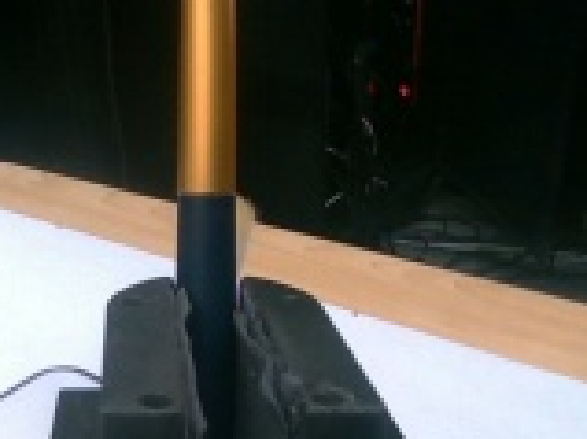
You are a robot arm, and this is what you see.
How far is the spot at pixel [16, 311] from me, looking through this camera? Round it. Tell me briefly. Approximately 0.4 m.
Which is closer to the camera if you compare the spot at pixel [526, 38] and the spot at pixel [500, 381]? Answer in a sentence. The spot at pixel [500, 381] is in front.
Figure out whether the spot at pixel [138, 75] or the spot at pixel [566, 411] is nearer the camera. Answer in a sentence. It looks like the spot at pixel [566, 411] is nearer.
